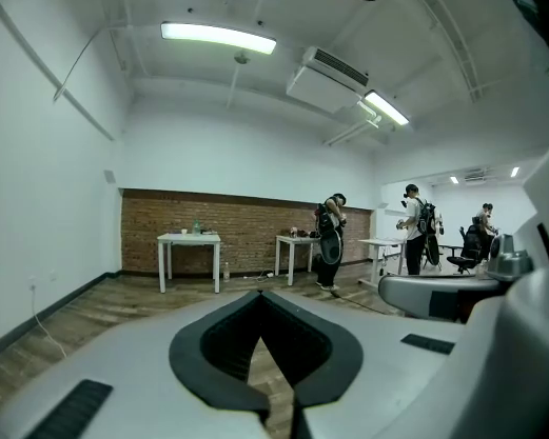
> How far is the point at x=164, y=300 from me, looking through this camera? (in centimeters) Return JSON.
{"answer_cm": 157.5}
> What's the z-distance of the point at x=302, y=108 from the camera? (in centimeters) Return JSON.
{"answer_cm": 262.5}
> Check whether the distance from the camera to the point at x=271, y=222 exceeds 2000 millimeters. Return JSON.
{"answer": true}
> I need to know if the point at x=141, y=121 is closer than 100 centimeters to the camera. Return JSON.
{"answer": false}
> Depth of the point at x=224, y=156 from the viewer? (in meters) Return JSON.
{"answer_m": 2.473}
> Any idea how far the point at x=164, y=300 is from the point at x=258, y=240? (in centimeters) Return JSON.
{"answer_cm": 177.0}
